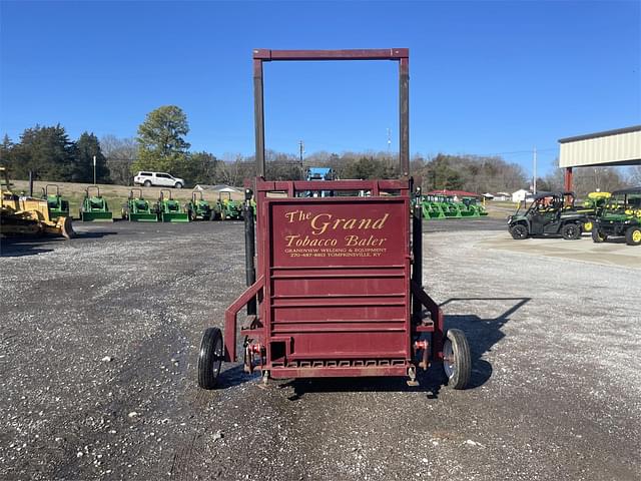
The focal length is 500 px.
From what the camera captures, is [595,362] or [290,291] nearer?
[290,291]

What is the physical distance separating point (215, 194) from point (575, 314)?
162ft

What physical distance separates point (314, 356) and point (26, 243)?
17074 mm

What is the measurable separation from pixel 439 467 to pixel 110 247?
1558cm

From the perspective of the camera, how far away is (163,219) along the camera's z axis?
31.5m

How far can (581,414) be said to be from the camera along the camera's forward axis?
156 inches

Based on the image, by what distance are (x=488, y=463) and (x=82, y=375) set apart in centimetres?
373

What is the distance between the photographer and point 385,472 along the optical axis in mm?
3115

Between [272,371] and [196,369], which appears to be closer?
[272,371]

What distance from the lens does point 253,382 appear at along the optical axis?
4680 millimetres

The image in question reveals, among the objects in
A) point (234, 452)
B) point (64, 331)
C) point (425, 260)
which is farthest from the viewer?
point (425, 260)

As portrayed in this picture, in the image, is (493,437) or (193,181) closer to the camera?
(493,437)

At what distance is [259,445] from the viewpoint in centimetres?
346

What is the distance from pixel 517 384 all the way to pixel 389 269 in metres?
1.70

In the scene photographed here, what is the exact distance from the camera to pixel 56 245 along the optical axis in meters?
17.2

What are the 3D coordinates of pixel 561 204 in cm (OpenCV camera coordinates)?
(1080, -159, 2245)

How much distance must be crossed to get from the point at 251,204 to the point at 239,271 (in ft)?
23.2

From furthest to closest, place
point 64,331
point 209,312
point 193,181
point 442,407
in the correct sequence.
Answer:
1. point 193,181
2. point 209,312
3. point 64,331
4. point 442,407

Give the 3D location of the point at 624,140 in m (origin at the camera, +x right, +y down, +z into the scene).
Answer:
(15.72, -5.15, 25.89)

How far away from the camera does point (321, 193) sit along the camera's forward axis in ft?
19.1

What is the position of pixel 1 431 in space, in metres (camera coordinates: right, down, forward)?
(-2.32, 1.39, 3.64)

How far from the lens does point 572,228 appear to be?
72.3ft

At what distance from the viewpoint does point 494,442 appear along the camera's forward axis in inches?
138
